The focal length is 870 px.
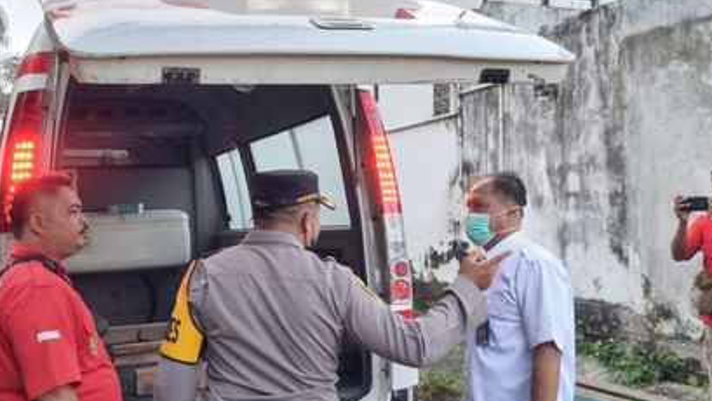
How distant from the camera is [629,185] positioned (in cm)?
707

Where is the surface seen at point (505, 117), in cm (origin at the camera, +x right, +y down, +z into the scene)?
(148, -82, 869)

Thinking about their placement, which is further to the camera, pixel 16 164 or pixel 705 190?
pixel 705 190

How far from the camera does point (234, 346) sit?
2.31 m

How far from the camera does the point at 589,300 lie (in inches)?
297

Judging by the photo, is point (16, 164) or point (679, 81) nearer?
point (16, 164)

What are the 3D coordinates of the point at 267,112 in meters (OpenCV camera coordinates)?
(-0.47, -0.47, 4.61)

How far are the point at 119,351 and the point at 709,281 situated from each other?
314 cm

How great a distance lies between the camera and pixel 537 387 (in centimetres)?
274

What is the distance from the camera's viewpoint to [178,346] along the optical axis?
7.74 feet

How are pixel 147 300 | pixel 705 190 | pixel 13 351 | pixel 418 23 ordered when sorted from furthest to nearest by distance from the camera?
pixel 705 190, pixel 147 300, pixel 418 23, pixel 13 351

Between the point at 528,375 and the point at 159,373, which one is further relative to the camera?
the point at 528,375

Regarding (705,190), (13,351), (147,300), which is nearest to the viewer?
(13,351)

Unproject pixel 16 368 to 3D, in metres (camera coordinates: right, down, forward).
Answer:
(-0.89, 0.44, 2.25)

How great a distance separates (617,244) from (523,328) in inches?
183

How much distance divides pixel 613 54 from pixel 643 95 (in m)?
0.49

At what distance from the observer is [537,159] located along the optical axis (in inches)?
322

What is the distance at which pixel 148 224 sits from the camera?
4200 mm

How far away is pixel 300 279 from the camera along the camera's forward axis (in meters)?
2.33

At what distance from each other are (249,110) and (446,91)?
6305mm

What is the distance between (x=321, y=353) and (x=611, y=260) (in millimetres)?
5383

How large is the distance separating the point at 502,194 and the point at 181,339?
1.22m

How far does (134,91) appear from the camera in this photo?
463 cm
